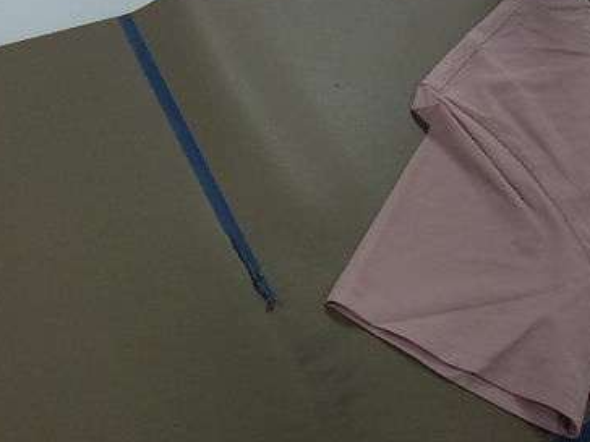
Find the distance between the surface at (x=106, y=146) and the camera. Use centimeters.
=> 49.9 centimeters
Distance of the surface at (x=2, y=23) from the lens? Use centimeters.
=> 65.7 centimeters
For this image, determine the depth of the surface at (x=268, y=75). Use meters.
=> 0.547 meters
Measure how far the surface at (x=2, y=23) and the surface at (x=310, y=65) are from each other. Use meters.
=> 0.292 meters
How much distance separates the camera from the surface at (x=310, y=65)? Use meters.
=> 0.557 meters
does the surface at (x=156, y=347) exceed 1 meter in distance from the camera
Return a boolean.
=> false
